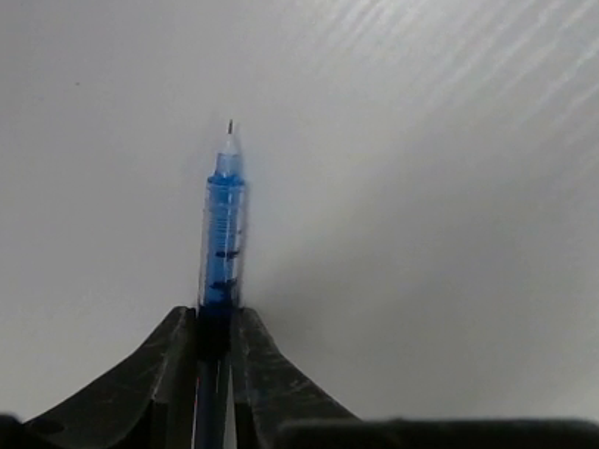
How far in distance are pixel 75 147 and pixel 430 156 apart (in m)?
0.089

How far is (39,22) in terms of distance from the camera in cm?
14.1

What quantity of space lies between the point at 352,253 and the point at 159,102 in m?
0.059

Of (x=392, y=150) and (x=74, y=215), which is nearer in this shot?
(x=392, y=150)

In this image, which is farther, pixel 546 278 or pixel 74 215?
pixel 74 215

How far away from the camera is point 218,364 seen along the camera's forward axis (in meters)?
0.148

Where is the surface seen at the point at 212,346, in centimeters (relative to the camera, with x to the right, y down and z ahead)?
(-2.3, 3.2, 14.7)

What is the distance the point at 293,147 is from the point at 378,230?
2.7 cm

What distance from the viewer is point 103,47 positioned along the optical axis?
5.47 inches

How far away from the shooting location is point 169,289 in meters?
0.150

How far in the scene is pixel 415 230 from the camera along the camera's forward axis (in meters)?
0.133

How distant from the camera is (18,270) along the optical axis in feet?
0.523

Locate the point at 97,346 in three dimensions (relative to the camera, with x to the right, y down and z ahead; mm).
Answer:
(-58, 35, 160)

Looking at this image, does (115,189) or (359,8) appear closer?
(359,8)

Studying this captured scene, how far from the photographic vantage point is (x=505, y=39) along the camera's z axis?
0.397 ft

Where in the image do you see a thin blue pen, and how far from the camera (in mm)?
(222, 225), 139 mm

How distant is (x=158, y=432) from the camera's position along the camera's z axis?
8.1cm
